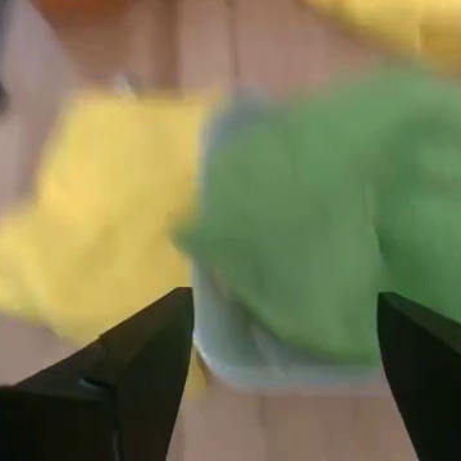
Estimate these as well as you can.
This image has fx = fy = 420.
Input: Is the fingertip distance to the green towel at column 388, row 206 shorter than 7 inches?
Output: Yes.
